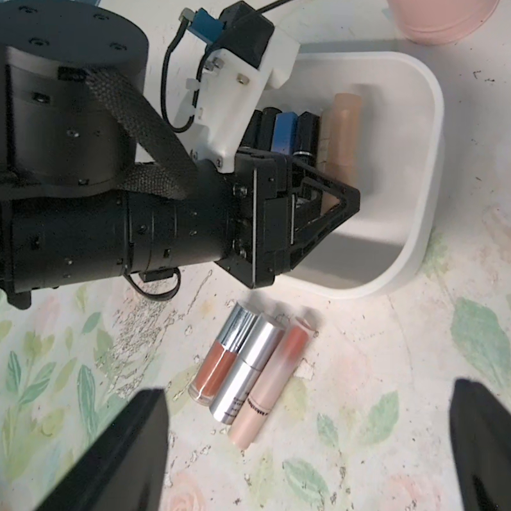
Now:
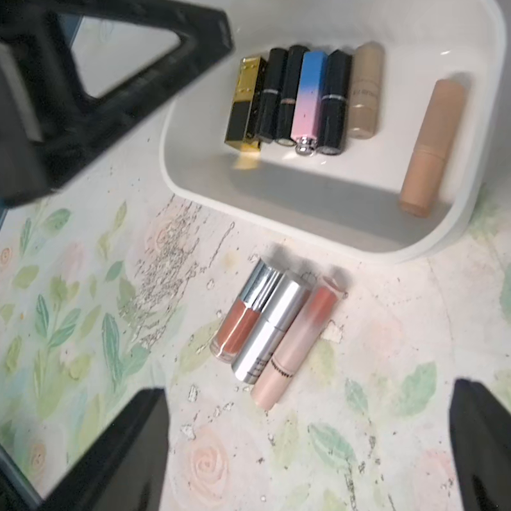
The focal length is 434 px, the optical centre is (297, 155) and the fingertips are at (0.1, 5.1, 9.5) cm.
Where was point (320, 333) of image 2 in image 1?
[293, 371]
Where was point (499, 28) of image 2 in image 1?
[436, 97]
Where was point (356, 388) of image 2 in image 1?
[327, 422]
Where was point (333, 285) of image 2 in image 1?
[305, 325]
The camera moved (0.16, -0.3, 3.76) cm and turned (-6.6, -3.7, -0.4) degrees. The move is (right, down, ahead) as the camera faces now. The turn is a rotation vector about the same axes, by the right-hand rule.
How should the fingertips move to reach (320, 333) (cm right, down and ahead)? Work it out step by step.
Match in image 1: (293, 371)
Lens distortion: small, but non-square pixels can throw off triangulation
Depth: about 29.9 cm
Right of the camera: about 1.6 cm
Down from the camera: about 11.4 cm
Offset = (right, down, depth) - fingertips = (1.6, 11.4, 29.9) - (0.1, 5.1, 9.5) = (1.5, 6.3, 20.4) cm
Between the fingers? no
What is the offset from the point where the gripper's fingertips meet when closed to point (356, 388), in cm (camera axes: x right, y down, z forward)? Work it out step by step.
Match in image 1: (327, 422)
Lens distortion: small, but non-square pixels can throw off triangulation
Depth: about 28.0 cm
Right of the camera: about 3.8 cm
Down from the camera: about 14.0 cm
Offset = (right, down, depth) - fingertips = (3.8, 14.0, 28.0) - (0.1, 5.1, 9.5) = (3.7, 8.9, 18.5) cm
Between the fingers? no
